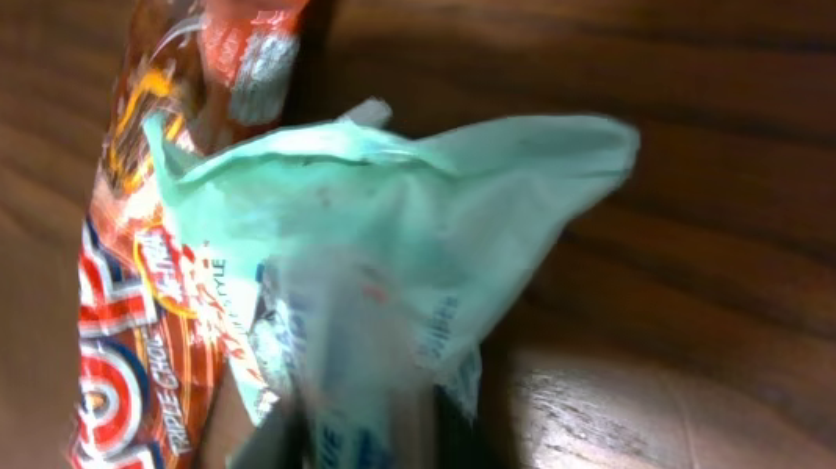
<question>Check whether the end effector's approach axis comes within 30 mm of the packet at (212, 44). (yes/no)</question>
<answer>no</answer>
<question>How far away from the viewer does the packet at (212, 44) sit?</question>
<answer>Somewhere near 94 mm.</answer>
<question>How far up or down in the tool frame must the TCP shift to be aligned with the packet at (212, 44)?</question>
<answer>You'd move 66 mm up.</answer>
